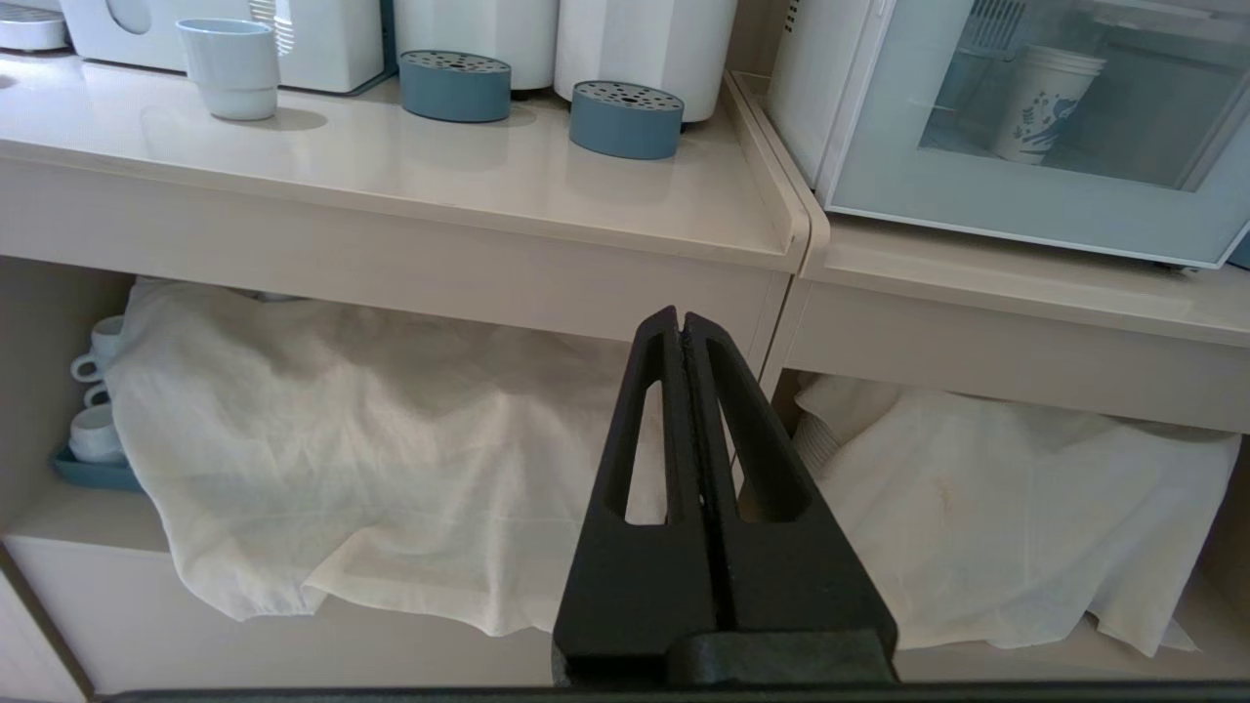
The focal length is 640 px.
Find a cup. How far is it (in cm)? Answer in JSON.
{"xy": [1045, 102], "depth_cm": 61.0}
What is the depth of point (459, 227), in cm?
50.1
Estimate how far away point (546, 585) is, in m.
0.779
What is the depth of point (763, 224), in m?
0.550
